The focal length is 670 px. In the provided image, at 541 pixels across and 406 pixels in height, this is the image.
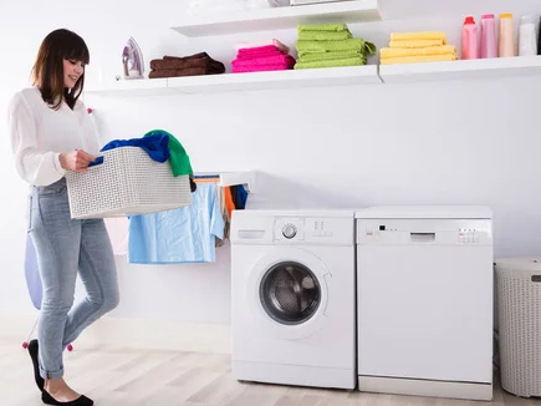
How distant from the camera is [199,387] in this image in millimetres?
2998

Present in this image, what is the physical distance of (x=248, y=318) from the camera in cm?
302

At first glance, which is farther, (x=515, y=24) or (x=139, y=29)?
(x=139, y=29)

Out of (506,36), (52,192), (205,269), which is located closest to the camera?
(52,192)

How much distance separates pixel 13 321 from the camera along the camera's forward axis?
4.08 metres

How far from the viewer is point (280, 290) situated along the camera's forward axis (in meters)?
3.04

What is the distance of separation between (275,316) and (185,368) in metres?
0.66

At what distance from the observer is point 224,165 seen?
3652 mm

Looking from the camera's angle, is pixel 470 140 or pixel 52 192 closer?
pixel 52 192

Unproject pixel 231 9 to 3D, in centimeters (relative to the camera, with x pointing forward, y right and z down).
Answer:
(336, -19, -97)

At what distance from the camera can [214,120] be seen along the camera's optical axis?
3.67 m

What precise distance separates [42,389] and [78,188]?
0.89 metres

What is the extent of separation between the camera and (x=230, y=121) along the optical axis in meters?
3.64

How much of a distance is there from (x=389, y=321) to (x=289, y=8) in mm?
1570

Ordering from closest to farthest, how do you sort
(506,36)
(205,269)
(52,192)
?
(52,192) → (506,36) → (205,269)

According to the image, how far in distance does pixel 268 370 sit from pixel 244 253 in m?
0.53

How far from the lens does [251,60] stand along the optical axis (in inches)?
133

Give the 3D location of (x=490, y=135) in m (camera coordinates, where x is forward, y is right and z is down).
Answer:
(3.19, 1.06, -0.33)

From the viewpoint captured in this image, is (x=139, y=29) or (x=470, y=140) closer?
(x=470, y=140)

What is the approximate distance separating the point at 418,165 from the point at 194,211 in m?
1.13

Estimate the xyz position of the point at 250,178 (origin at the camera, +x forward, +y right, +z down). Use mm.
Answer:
(3491, -103, -126)

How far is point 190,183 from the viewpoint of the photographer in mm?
2746

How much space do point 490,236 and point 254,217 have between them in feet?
3.36
